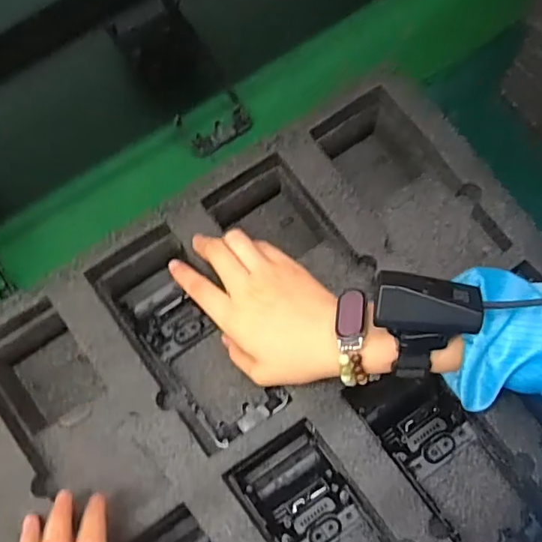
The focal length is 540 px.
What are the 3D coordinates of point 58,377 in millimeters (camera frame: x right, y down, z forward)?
(-194, 106, 514)

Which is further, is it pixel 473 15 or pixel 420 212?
pixel 473 15

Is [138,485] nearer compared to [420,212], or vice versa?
[138,485]

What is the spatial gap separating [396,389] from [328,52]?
0.394 meters

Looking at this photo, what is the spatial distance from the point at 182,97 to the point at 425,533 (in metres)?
0.529

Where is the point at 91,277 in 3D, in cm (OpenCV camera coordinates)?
(-15.0, 1.3, 48.6)

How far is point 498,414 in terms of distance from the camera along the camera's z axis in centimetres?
39.9

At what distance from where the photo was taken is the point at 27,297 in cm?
47.1

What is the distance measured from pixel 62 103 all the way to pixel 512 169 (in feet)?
1.858

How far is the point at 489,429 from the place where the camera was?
0.399 metres

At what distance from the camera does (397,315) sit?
34.0cm

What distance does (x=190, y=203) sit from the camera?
0.489 m

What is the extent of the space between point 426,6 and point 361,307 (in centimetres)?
43.1

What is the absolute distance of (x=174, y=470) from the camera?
1.336 ft

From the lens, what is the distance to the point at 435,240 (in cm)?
48.4

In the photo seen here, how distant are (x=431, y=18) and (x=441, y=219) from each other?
271mm

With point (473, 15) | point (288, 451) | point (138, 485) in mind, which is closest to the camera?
point (138, 485)

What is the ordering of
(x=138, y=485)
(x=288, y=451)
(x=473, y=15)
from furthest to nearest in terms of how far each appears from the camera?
1. (x=473, y=15)
2. (x=288, y=451)
3. (x=138, y=485)

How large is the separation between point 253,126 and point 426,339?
13.85 inches

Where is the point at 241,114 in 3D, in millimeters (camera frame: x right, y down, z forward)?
(-26, -157, 619)

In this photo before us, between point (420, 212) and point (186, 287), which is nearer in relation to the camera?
point (186, 287)

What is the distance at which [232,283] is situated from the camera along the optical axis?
41.7 centimetres

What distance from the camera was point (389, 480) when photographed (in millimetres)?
387
